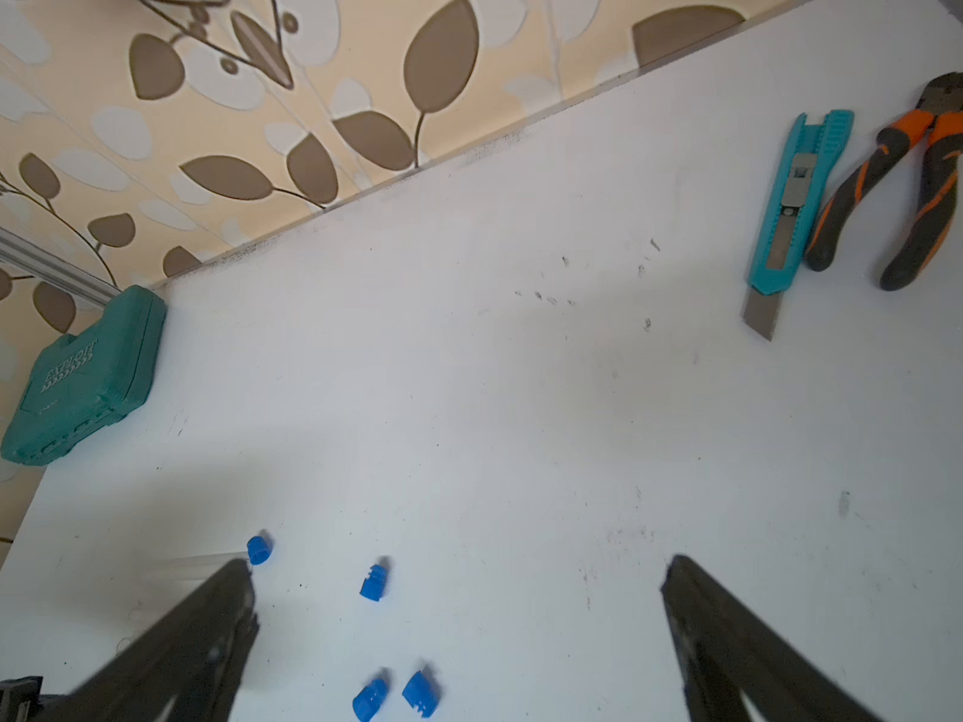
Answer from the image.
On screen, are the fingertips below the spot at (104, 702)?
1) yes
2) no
2)
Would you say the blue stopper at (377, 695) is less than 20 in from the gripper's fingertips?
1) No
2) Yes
2)
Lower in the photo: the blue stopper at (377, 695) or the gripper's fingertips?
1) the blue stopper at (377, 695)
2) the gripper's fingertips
1)
